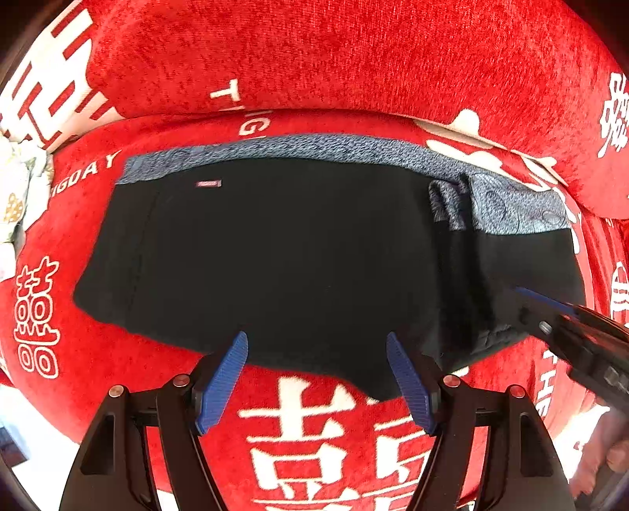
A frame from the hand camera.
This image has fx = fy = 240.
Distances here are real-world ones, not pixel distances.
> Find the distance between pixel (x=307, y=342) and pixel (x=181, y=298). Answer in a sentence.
The actual distance between pixel (x=307, y=342) and pixel (x=181, y=298) is close to 3.9in.
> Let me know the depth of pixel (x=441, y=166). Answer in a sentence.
The distance from the camera to pixel (x=441, y=166) is 7.6in.
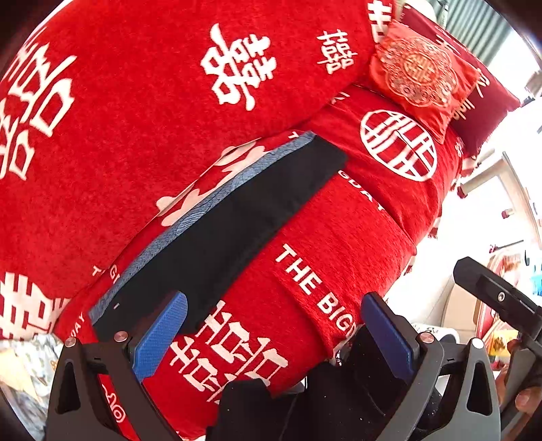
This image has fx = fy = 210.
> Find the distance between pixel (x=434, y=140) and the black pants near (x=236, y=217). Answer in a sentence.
The actual distance between pixel (x=434, y=140) and the black pants near (x=236, y=217) is close to 27.9in.
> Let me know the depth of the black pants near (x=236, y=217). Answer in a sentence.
The distance from the camera to the black pants near (x=236, y=217) is 17.4in.
